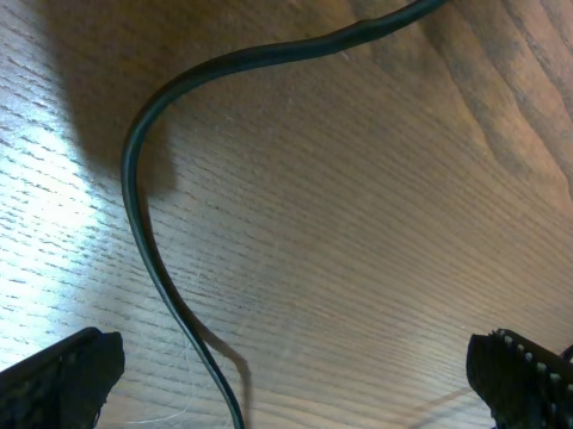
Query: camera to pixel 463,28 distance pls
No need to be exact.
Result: Roughly 14 centimetres.
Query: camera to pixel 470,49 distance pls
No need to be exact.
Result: Roughly 14 centimetres.
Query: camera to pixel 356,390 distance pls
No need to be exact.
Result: Roughly 22 centimetres.
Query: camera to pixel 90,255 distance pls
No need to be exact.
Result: Roughly 14 centimetres.
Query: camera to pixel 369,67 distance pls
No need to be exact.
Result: Roughly 13 centimetres.
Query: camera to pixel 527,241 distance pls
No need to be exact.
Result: Roughly 20 centimetres.
